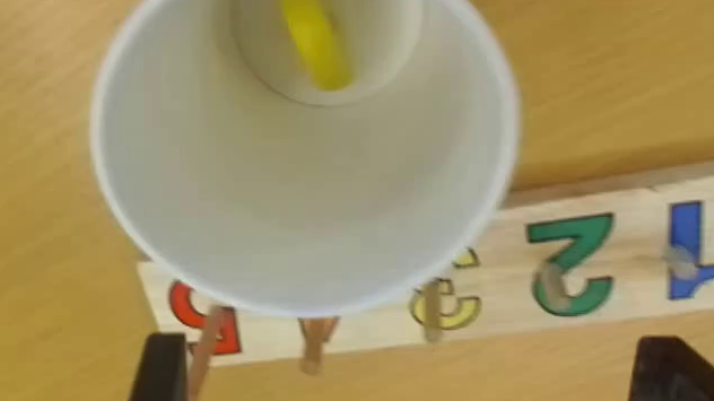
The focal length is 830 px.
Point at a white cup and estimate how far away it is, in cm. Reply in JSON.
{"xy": [307, 190], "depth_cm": 22.9}
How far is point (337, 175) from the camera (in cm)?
23.1
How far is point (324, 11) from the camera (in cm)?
25.1
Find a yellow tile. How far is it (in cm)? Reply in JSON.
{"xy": [312, 25], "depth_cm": 24.5}
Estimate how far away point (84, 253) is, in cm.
33.3
